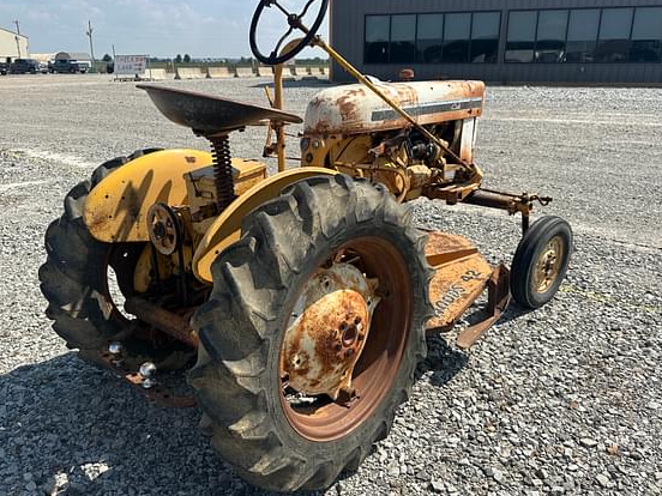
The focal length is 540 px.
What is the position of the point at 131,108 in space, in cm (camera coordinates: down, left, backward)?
(-484, 691, -1861)

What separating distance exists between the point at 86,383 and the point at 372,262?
190cm

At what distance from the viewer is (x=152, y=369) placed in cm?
248

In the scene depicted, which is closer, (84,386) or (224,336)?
(224,336)

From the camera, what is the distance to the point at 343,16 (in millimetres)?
24981

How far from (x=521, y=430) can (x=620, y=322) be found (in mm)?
1577

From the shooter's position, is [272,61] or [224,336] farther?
[272,61]

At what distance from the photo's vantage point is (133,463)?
263 centimetres

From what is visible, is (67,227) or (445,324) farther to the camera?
(445,324)

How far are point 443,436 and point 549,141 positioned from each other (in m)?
9.85

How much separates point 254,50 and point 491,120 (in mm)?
11781

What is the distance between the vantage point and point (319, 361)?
7.84ft

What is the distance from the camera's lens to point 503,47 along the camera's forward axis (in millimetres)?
22816

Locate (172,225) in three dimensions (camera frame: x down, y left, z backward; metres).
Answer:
(-0.11, 0.78, -2.64)

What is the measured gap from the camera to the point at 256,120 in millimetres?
2422

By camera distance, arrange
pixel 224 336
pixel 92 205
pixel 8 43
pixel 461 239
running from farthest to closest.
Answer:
pixel 8 43 > pixel 461 239 > pixel 92 205 > pixel 224 336

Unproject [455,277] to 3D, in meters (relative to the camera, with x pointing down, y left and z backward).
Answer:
(0.20, -0.86, -3.77)

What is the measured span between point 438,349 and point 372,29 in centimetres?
2366

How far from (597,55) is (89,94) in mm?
21916

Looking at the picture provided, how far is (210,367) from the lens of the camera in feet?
6.34

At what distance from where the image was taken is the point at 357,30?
24.9 m

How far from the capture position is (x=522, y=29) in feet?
73.8

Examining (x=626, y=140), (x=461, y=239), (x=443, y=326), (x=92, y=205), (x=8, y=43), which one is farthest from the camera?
(x=8, y=43)
